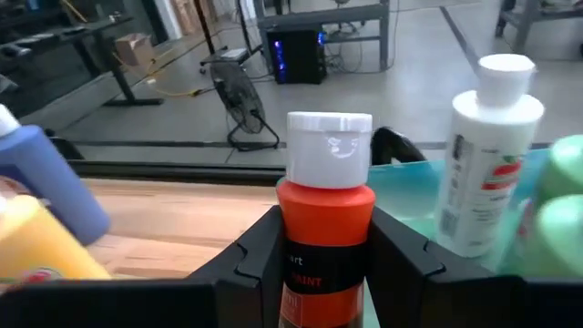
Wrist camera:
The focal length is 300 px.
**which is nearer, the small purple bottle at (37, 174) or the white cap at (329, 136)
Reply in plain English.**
Of the small purple bottle at (37, 174) and the white cap at (329, 136), nearest the camera position is the white cap.

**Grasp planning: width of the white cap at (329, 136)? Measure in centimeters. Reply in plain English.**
From the image, the width of the white cap at (329, 136) is estimated at 2.5 cm.

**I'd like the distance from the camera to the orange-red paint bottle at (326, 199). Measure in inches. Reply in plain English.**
The distance between the lens and the orange-red paint bottle at (326, 199) is 3.4 in.

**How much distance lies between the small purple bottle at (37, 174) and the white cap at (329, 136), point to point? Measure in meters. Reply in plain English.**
The 3D distance between the small purple bottle at (37, 174) and the white cap at (329, 136) comes to 0.329 m.

